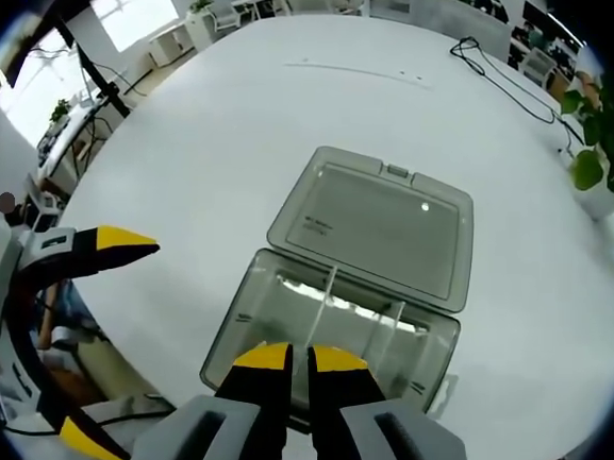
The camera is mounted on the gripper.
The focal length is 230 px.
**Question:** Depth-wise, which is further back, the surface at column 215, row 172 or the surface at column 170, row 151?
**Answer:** The surface at column 170, row 151.

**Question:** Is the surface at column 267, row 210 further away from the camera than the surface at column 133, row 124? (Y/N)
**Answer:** N.

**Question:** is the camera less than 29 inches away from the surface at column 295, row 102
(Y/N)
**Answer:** Y.

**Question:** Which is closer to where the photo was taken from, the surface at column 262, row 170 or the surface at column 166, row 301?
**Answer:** The surface at column 166, row 301.

